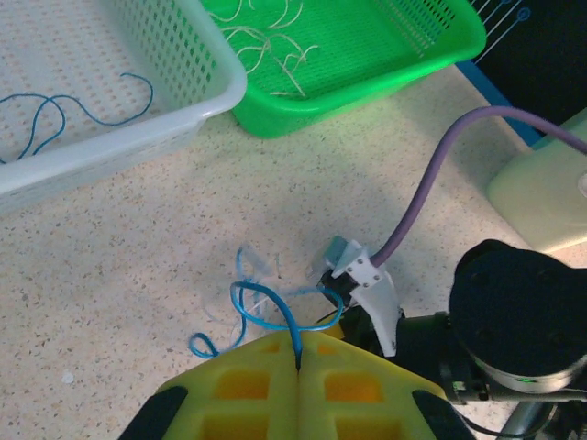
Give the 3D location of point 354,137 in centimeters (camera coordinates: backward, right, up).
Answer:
(-44.5, 7.6, 10.2)

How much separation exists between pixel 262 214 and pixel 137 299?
14.0 cm

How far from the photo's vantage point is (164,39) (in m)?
0.342

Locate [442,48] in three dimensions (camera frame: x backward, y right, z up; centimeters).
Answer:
(-49.4, 20.8, 24.0)

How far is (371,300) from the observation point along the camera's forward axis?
0.805ft

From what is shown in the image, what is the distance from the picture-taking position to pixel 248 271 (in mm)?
336

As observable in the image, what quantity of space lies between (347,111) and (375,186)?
0.351 feet

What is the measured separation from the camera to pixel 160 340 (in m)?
0.291

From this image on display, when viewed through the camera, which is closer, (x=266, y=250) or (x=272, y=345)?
(x=272, y=345)

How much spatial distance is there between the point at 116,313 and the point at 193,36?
24.5 centimetres

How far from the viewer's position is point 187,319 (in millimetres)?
304

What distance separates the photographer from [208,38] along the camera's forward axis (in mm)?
299

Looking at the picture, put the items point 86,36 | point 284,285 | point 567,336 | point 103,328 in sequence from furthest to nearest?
point 86,36
point 284,285
point 103,328
point 567,336

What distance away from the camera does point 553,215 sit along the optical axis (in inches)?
16.58

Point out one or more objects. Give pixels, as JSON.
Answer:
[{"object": "blue strand", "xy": [63, 119]}, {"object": "blue cable", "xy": [265, 288]}]

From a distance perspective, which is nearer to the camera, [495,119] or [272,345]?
[272,345]

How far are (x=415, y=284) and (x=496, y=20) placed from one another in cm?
46.0

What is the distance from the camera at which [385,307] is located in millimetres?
248
